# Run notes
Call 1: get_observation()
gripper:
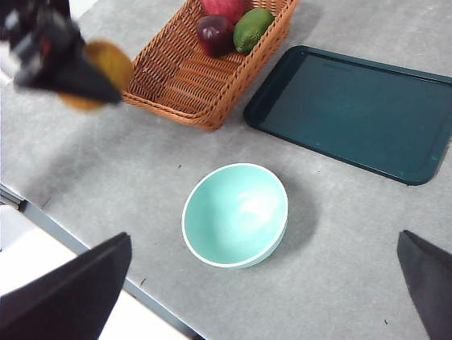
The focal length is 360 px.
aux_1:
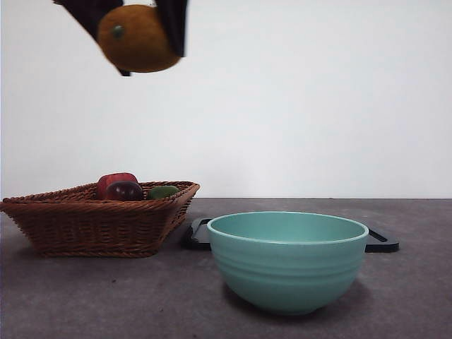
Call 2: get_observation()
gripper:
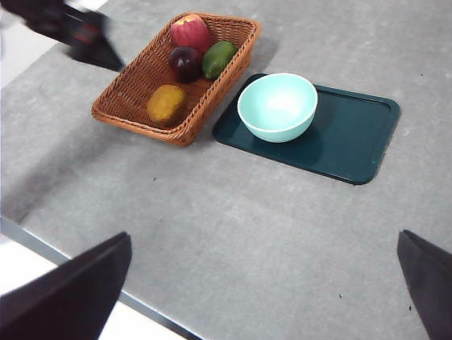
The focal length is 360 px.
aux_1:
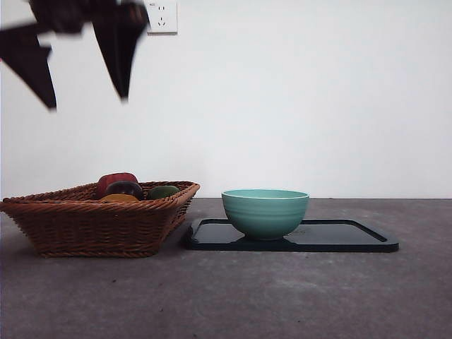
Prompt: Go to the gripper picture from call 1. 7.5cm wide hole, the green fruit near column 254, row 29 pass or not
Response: yep

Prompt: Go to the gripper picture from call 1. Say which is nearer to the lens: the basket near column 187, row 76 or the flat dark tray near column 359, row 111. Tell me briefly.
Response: It's the flat dark tray.

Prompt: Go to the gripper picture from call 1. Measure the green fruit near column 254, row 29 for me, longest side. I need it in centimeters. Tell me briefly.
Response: Around 7.7cm, longest side.

